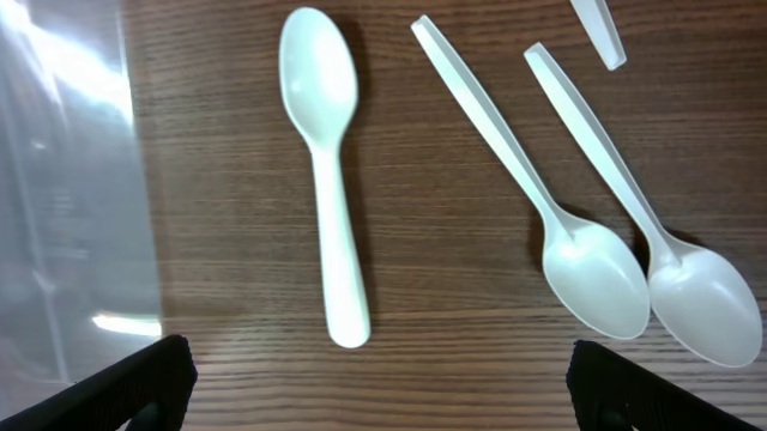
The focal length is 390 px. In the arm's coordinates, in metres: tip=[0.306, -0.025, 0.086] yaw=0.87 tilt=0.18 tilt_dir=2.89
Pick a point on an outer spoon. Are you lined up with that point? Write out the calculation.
Outer spoon: at (702, 304)
Spot straight below the gripper: (396, 232)
Offset right in the image: about 0.137 m
Offset up in the image: about -0.024 m
Image right, in the arm's axes = (cos(yaw), sin(yaw)) = (cos(0.87), sin(0.87)) = (0.645, 0.764)
Image up, in the arm's axes = (-sin(yaw), cos(yaw)) = (-0.764, 0.645)
Move = offset right * image right + offset up * image up = 0.137 * (0.645, 0.764) + (-0.024) * (-0.764, 0.645) = (0.107, 0.089) m
Target = tip + move = (0.306, -0.025) + (0.107, 0.089) = (0.413, 0.064) m
Distance to move = sqrt(0.107^2 + 0.089^2) = 0.139 m
Lined up (within 0.02 m)? 0.139 >= 0.02, so no
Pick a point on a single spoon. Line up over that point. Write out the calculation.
Single spoon: at (330, 180)
Spot straight below the gripper: (396, 232)
Offset right in the image: about -0.030 m
Offset up in the image: about 0.027 m
Image right, in the arm's axes = (cos(yaw), sin(yaw)) = (cos(0.87), sin(0.87)) = (0.645, 0.764)
Image up, in the arm's axes = (-sin(yaw), cos(yaw)) = (-0.764, 0.645)
Move = offset right * image right + offset up * image up = -0.030 * (0.645, 0.764) + 0.027 * (-0.764, 0.645) = (-0.040, -0.006) m
Target = tip + move = (0.306, -0.025) + (-0.040, -0.006) = (0.266, -0.031) m
Distance to move = sqrt((-0.040)^2 + (-0.006)^2) = 0.040 m
Lined up to begin with (within 0.02 m)? 0.040 >= 0.02, so no
